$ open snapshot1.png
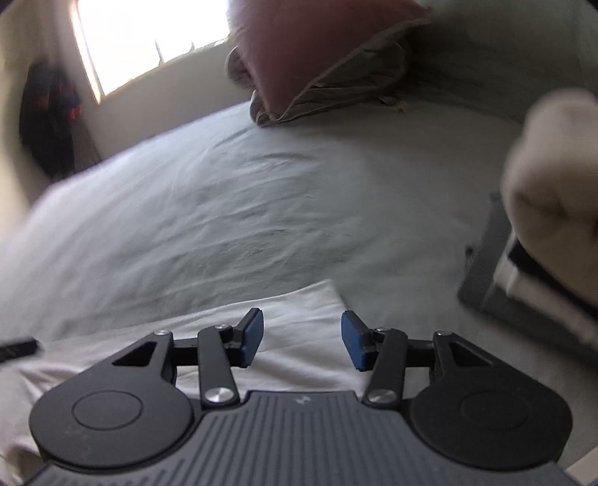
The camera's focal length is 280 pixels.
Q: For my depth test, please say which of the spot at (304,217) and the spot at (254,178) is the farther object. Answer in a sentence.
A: Measured from the camera, the farther of the spot at (304,217) and the spot at (254,178) is the spot at (254,178).
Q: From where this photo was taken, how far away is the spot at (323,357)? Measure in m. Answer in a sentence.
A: The camera is separated from the spot at (323,357) by 0.172 meters.
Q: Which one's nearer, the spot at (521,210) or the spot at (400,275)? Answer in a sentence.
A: Between the spot at (400,275) and the spot at (521,210), the nearer to the camera turns out to be the spot at (521,210).
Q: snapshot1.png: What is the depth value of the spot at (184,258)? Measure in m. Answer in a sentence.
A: The spot at (184,258) is at a depth of 0.294 meters.
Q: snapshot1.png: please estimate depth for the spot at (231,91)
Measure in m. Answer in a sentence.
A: The spot at (231,91) appears at a camera distance of 1.971 meters.
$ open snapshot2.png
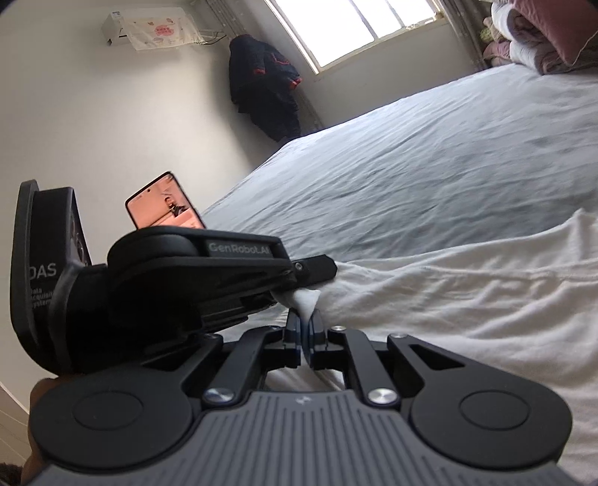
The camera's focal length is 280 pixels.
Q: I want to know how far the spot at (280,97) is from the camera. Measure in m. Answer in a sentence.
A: The depth of the spot at (280,97) is 2.138 meters.
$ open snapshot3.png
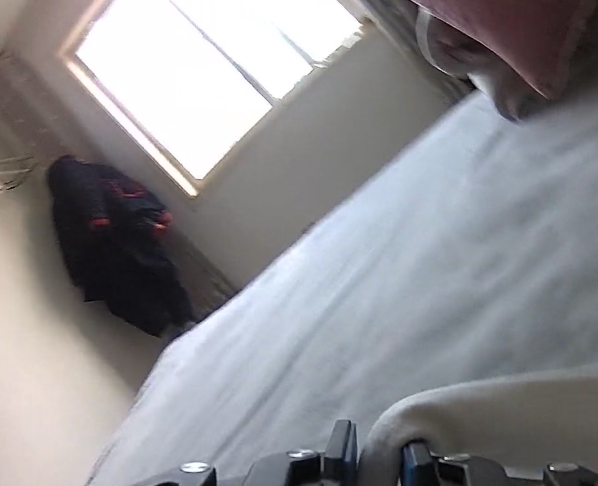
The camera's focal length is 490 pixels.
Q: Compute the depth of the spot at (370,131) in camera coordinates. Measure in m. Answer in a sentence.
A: Looking through the camera, the spot at (370,131) is about 2.466 meters away.
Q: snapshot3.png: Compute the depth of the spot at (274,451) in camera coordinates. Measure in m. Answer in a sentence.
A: As far as I can tell, the spot at (274,451) is 0.532 meters from the camera.
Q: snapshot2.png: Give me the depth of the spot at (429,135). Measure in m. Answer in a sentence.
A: In camera coordinates, the spot at (429,135) has a depth of 0.498 meters.
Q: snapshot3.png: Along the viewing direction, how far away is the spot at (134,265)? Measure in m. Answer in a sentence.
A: The distance from the camera to the spot at (134,265) is 2.490 meters.
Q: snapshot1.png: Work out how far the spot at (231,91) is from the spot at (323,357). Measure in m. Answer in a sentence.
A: The segment joining the spot at (231,91) and the spot at (323,357) has a length of 2.326 meters.
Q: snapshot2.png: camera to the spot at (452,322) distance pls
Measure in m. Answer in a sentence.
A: The distance from the camera to the spot at (452,322) is 0.148 meters.
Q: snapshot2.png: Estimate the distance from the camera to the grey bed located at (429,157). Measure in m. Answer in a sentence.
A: Looking through the camera, the grey bed located at (429,157) is about 0.401 meters away.
